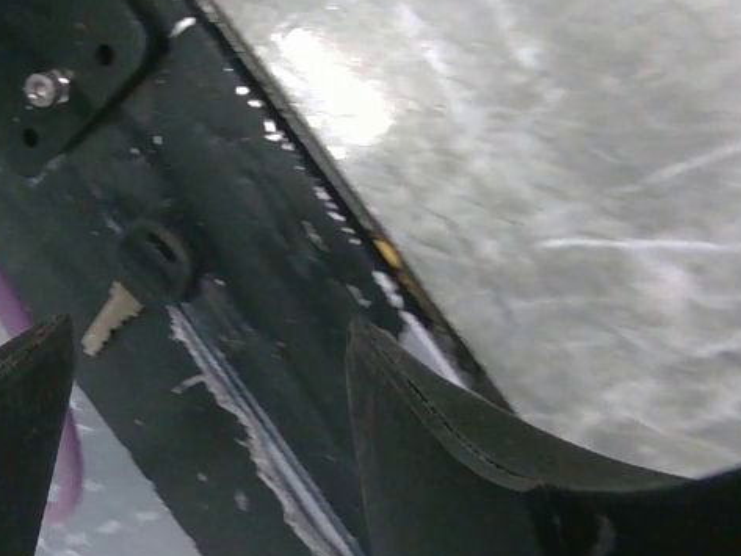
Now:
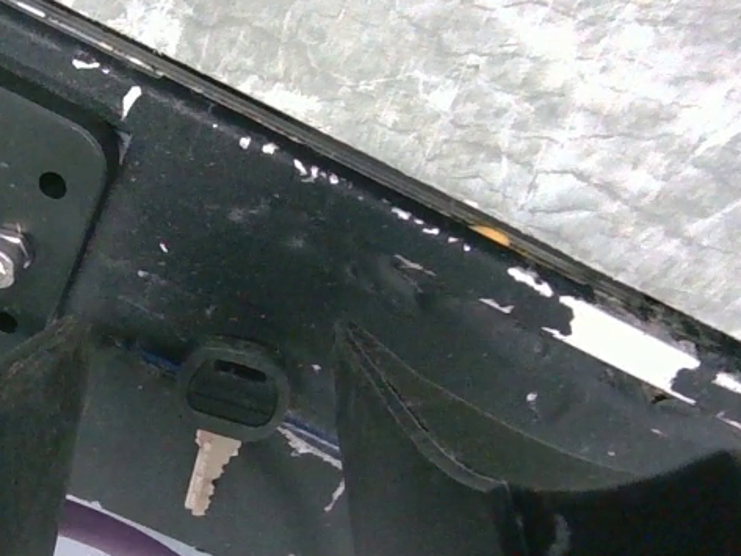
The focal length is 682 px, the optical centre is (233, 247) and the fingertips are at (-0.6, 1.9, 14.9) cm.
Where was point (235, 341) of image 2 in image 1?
[169, 225]
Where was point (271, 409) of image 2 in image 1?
[170, 287]
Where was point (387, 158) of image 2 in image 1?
[329, 149]
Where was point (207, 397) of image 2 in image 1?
[132, 256]
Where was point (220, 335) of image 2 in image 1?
[164, 221]
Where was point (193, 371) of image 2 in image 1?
[131, 232]
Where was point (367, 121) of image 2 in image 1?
[326, 114]
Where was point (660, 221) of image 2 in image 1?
[492, 288]
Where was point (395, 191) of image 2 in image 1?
[326, 177]
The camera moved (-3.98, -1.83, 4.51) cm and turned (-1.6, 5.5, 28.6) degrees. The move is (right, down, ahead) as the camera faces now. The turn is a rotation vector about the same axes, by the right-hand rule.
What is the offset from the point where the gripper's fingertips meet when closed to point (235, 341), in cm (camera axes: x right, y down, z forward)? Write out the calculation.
In image 1: (169, 225)
Lens distortion: small
With the camera's turn undone = (169, 225) rotated by (1.6, -5.5, -28.6) degrees = (97, 256)
Shift in x = 97 - 235 = -138 px
Pixels from centre = 97 - 233 = -136 px
Depth = (focal length × move right - pixels from centre × move ahead) / shift = (682 × (-3.98) - (-136) × 4.51) / (-138) = (-2714.36 - (-613.36)) / (-138) = -2101 / (-138) = 15.2 cm
Right of the camera = (x - centre x) × depth / focal length = (235 - 233) × 15.2 / 682 = 0.0 cm
Down from the camera = (y - centre y) × depth / focal length = (341 - 247) × 15.2 / 682 = 2.1 cm
From the fingertips = (right, down, depth) - fingertips = (0.0, 2.1, 15.2) - (-0.6, 1.9, 14.9) = (0.6, 0.2, 0.3) cm
Would the fingertips close on that exact spot? yes
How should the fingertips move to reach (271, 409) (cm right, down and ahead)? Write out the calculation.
In image 1: (170, 287)
Lens distortion: small
With the camera's turn undone = (170, 287) rotated by (1.6, -5.5, -28.6) degrees = (129, 311)
Shift in x = 129 - 271 = -142 px
Pixels from centre = 129 - 233 = -104 px
Depth = (focal length × move right - pixels from centre × move ahead) / shift = (682 × (-3.98) - (-104) × 4.51) / (-142) = (-2714.36 - (-469.04)) / (-142) = -2245.32 / (-142) = 15.8 cm
Right of the camera = (x - centre x) × depth / focal length = (271 - 233) × 15.8 / 682 = 0.9 cm
Down from the camera = (y - centre y) × depth / focal length = (409 - 247) × 15.8 / 682 = 3.8 cm
From the fingertips = (right, down, depth) - fingertips = (0.9, 3.8, 15.8) - (-0.6, 1.9, 14.9) = (1.5, 1.9, 0.9) cm
Would the fingertips close on that exact spot? no
